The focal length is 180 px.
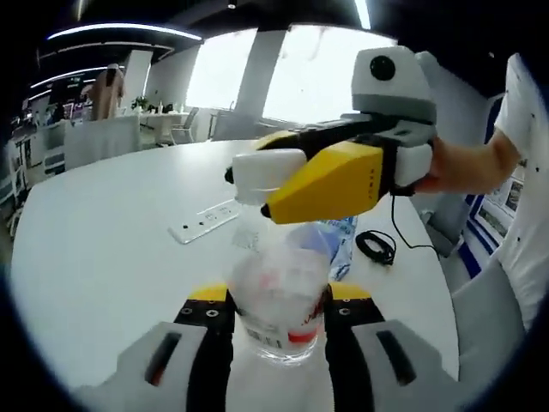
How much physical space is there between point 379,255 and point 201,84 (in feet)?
14.281

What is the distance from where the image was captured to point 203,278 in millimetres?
223

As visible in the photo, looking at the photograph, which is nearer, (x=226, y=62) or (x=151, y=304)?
(x=151, y=304)

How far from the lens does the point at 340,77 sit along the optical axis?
1.970m

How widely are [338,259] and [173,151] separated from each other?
752 millimetres

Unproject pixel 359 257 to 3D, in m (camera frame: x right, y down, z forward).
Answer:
(0.172, 0.115, 0.347)

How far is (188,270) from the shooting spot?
0.736 ft

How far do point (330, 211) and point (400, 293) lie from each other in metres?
0.340

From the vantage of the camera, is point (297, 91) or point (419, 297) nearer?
point (419, 297)

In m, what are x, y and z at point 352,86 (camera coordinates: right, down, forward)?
(0.066, -0.107, 0.128)

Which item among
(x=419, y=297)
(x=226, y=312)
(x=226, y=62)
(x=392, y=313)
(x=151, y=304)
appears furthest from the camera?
(x=226, y=62)

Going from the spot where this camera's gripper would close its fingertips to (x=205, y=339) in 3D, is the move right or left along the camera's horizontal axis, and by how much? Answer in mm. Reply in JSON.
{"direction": "left", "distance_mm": 27}

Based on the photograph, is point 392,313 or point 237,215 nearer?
point 392,313

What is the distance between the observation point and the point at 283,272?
3.13 inches

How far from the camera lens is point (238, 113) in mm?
1985

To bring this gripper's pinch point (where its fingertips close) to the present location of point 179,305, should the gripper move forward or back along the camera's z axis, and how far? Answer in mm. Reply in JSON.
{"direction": "forward", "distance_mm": 49}

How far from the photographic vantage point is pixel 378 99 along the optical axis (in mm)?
112

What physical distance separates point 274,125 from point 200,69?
2.657 m

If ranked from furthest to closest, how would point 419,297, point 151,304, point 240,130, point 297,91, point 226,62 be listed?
point 226,62
point 297,91
point 240,130
point 419,297
point 151,304

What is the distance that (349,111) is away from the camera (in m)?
2.088

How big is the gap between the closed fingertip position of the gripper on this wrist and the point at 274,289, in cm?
4.7

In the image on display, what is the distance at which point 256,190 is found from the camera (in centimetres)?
7.8

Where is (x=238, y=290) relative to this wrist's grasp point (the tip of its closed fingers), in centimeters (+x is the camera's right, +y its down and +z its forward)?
(-1.9, -0.5, -3.8)

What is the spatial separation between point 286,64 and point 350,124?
3012 mm

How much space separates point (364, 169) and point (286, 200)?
0.035m

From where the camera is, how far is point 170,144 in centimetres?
226.8

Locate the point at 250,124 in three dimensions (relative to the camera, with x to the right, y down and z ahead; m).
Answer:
(-0.358, -1.004, 2.092)
